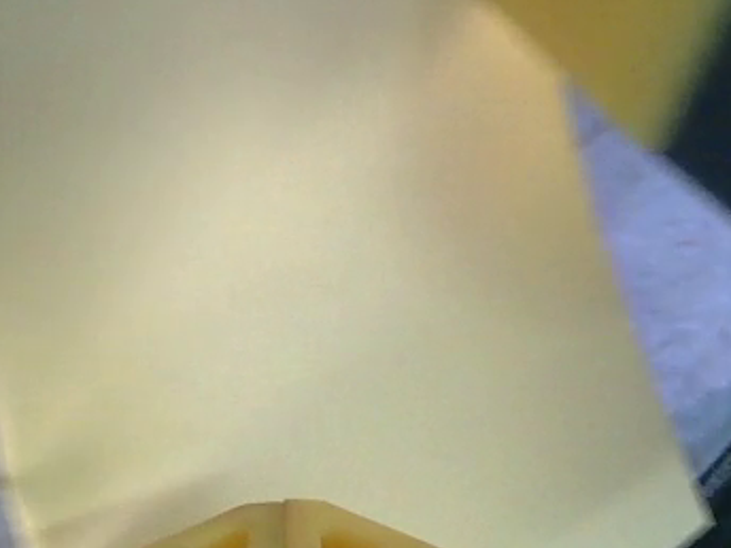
Work out how far the sheet @ (213, 147) is from the camera's viewpoint. (Unit: cm) Format: JSON
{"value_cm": 9.1}

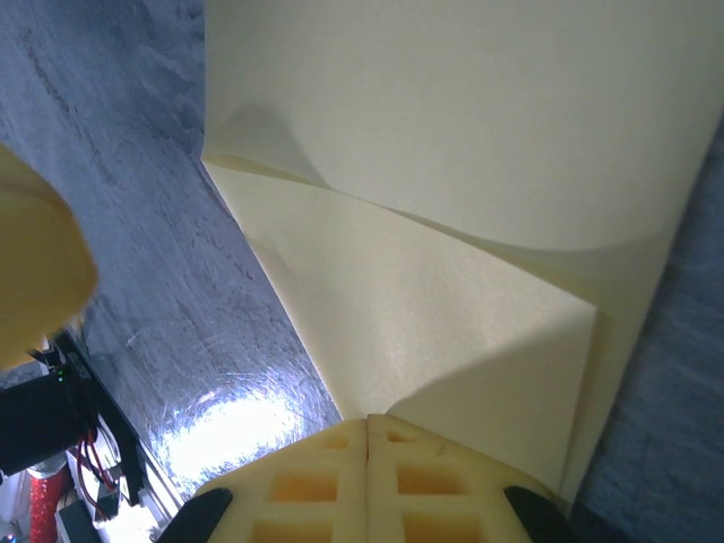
Work out how far the spot at (303, 122) is from the camera's viewpoint. (Unit: cm) Format: JSON
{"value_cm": 8.5}

